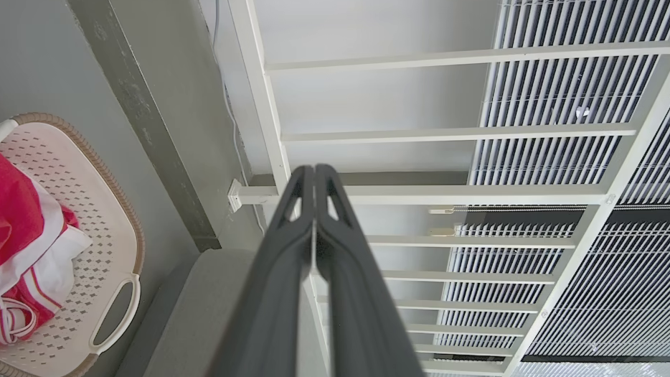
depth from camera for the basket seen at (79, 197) 447mm from the camera.
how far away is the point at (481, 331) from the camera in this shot It's about 1388mm away.
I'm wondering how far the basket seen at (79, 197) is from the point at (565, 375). The distance is about 1997mm.
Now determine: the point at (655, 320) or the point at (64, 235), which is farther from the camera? Probably the point at (655, 320).
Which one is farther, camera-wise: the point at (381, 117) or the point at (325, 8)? The point at (381, 117) is deeper.
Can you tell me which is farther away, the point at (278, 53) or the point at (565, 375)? It's the point at (565, 375).
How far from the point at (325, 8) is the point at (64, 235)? Around 746mm.
